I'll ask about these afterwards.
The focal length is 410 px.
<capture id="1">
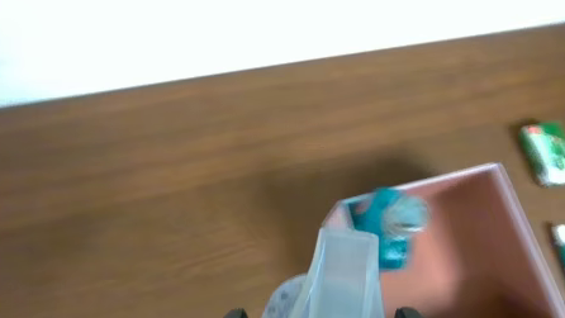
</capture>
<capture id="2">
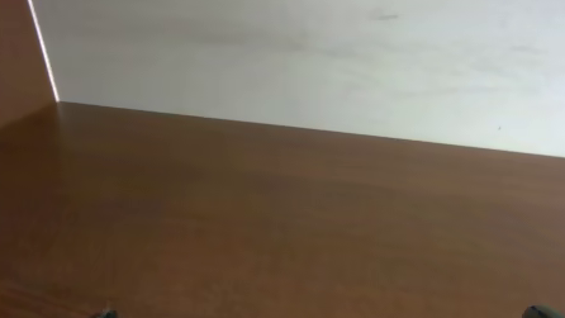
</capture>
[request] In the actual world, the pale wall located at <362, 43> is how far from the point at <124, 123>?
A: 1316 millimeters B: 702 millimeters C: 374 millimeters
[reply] C
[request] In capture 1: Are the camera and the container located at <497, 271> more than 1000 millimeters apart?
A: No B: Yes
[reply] A
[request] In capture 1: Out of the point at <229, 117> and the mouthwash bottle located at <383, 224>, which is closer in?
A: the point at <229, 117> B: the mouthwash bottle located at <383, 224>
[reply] B
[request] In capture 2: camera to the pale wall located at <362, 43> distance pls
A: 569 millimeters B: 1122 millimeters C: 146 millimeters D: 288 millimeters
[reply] A
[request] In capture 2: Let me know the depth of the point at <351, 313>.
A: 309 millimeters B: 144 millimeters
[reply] A
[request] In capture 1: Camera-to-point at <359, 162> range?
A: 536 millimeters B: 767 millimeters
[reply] A
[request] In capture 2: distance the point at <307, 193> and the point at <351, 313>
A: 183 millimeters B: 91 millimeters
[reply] A
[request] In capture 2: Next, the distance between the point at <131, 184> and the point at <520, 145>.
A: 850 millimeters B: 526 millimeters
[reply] B
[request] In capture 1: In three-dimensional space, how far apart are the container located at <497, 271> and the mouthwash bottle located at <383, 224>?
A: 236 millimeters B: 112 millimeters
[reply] A
